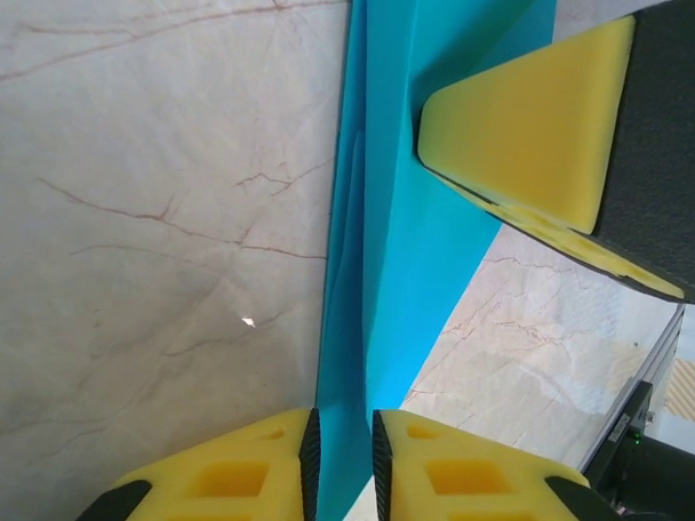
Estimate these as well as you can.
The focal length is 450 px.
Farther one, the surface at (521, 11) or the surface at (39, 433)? surface at (521, 11)
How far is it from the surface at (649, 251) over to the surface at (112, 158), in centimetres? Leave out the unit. 8.4
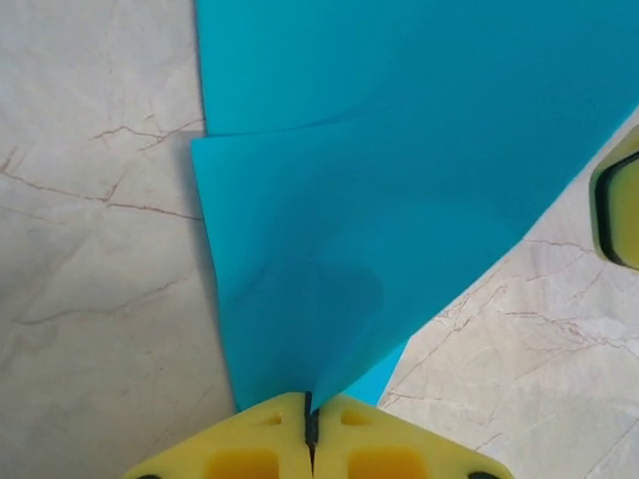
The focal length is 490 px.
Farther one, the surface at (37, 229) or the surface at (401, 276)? surface at (401, 276)
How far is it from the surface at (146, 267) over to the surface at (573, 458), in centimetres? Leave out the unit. 16.0
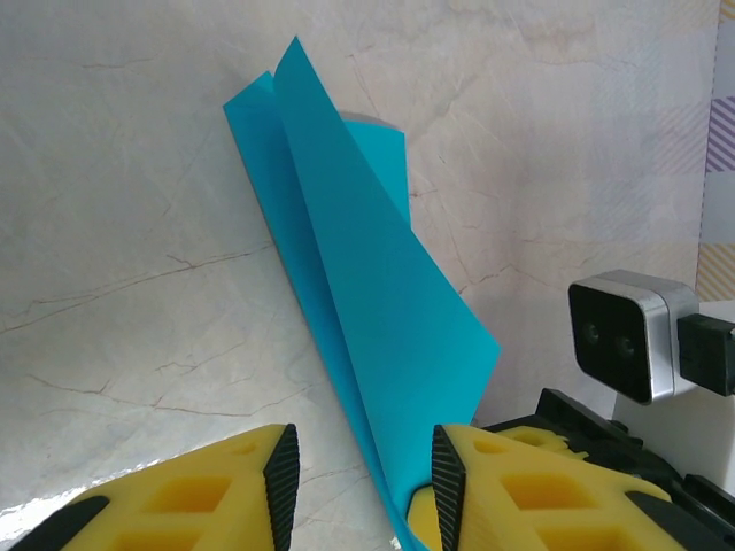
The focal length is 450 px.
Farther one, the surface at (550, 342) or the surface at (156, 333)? surface at (550, 342)
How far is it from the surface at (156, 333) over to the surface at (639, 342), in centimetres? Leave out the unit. 15.6
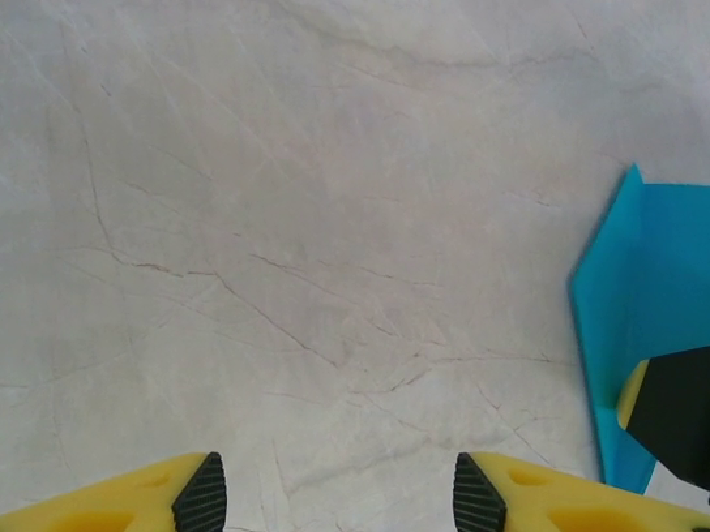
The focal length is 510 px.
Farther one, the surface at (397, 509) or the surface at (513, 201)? surface at (513, 201)
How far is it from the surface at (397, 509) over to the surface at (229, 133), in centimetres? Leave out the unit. 16.5
